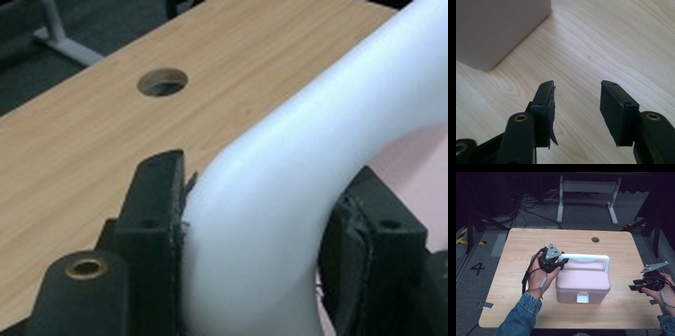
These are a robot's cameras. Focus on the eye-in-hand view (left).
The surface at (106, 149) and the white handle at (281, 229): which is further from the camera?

The surface at (106, 149).

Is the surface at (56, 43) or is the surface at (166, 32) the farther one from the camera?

The surface at (56, 43).

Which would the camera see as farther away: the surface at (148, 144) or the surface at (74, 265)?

The surface at (148, 144).

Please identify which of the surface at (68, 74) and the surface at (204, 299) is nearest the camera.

The surface at (204, 299).

